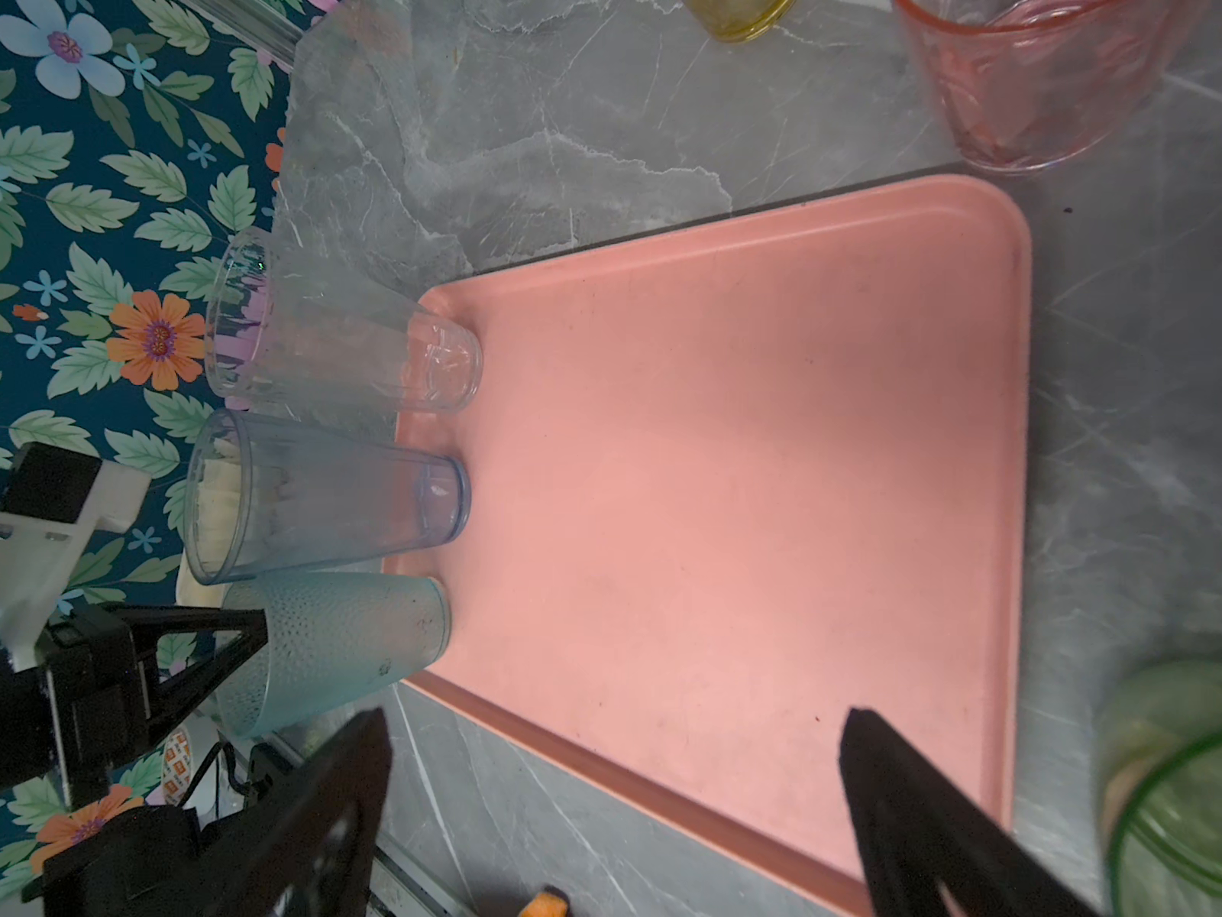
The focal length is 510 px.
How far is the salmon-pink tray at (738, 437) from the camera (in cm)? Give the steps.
Actual span ≈ 29.7 cm
Opposite edges: (466, 528), (1020, 549)
Span in the image = √((1020 - 466)² + (549 - 528)²) = 554 px
Depth = focal length · actual span / span in the image = 510 · 29.7 / 554 = 27.3 cm
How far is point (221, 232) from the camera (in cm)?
62.7
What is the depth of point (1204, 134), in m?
0.168
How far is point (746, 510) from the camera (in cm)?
24.3
